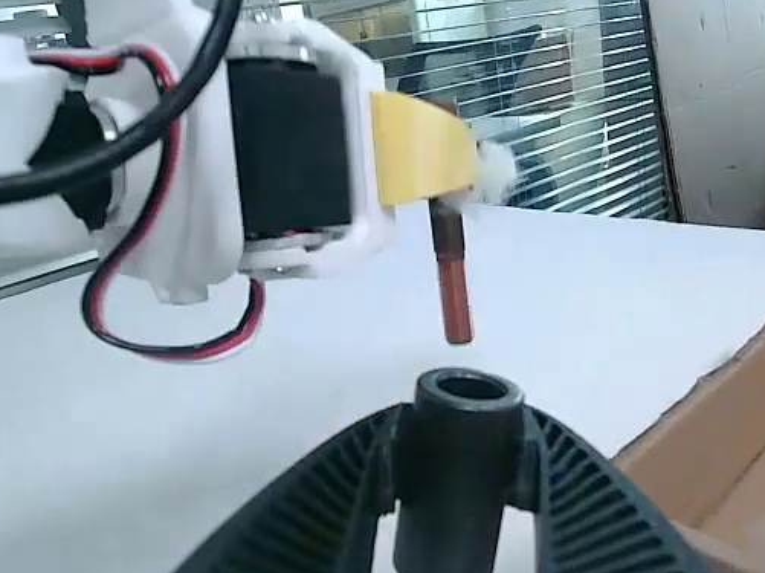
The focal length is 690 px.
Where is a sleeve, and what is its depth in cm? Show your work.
Pixel: (457, 514)
Edges: (394, 482), (515, 482)
Span in the image = 515 - 394 = 121 px
Actual span ≈ 2.1 cm
Depth = focal length · actual span / span in the image = 690 · 2.1 / 121 = 12.0 cm
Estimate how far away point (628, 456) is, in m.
0.179
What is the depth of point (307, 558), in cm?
8.8
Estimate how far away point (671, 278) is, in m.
0.383
